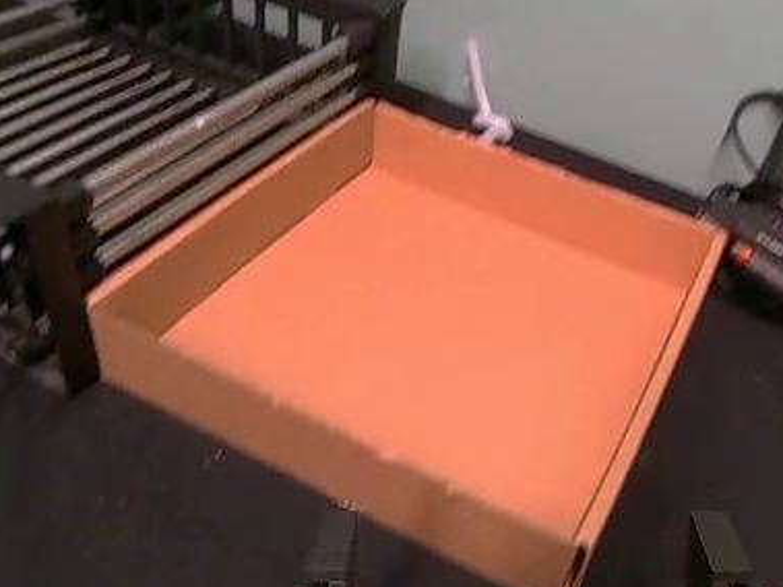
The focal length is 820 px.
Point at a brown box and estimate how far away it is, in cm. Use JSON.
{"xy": [434, 323], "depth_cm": 36.3}
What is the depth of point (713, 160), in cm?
47.8
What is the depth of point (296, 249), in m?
0.39
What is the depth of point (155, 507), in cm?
27.4
